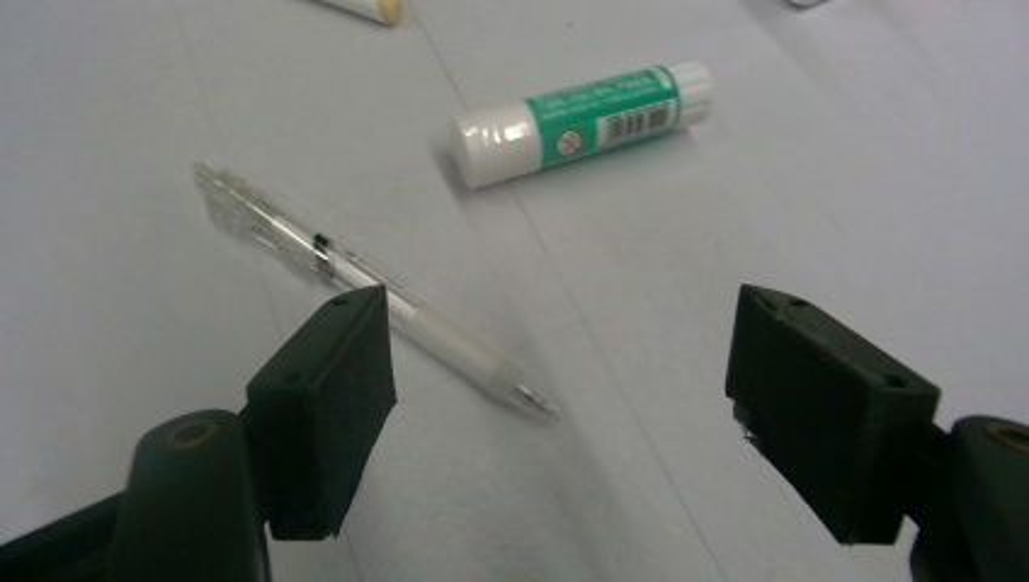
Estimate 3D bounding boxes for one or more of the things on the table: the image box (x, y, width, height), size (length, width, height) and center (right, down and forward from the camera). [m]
- white cylindrical object: [451, 63, 260, 126]; [0.097, 0.022, 0.025]; [0.025, -0.058, 0.193] m

